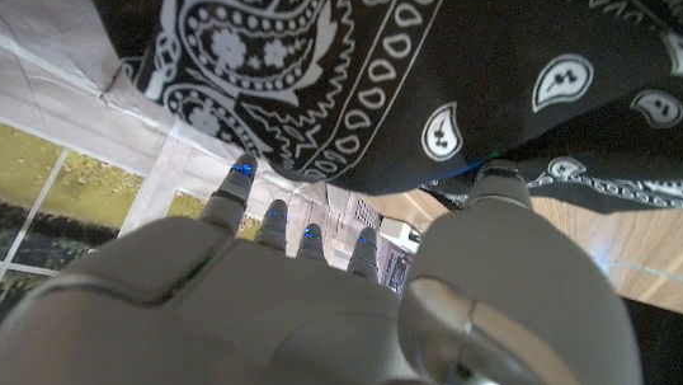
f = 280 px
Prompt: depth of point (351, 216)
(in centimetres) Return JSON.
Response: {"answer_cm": 66.1}

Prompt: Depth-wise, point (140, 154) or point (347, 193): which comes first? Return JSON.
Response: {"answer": "point (140, 154)"}

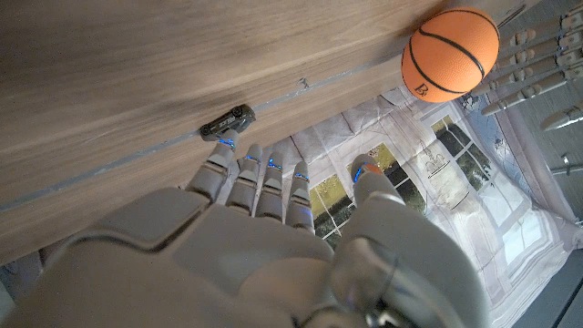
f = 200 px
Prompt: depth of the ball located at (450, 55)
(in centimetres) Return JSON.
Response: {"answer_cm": 26.7}

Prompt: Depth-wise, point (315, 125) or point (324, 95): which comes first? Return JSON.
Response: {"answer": "point (324, 95)"}

